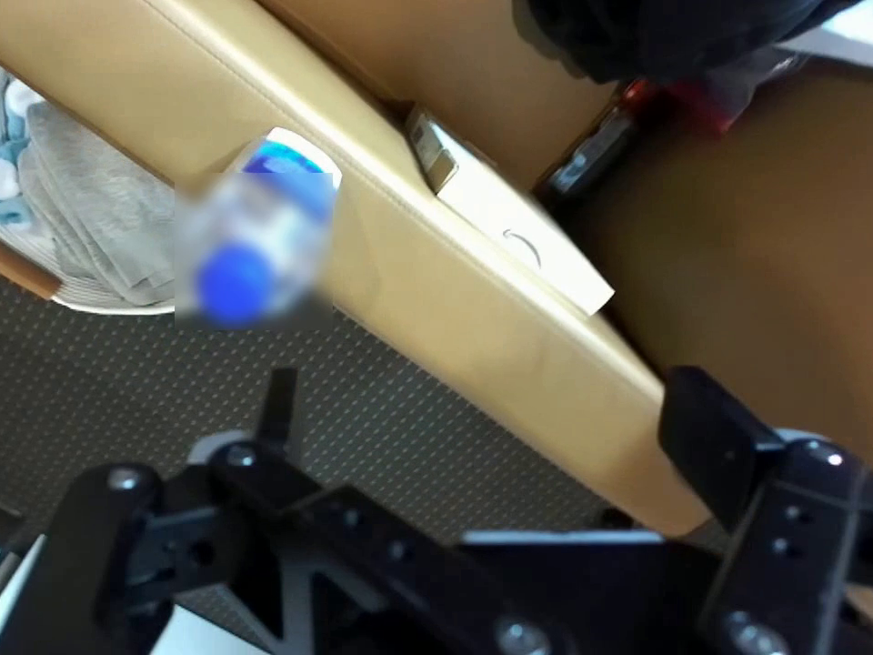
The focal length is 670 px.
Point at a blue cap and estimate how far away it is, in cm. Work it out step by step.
Pixel: (234, 278)
Endpoints: (235, 244), (235, 327)
Size in the image = 327 − 244 = 83 px
Real size ≈ 3.5 cm
Distance from the camera = focal length × real size / size in the image = 670 × 3.5 / 83 = 28.3 cm
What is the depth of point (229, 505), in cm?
11.0
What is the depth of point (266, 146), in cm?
36.7
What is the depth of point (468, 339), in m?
0.45
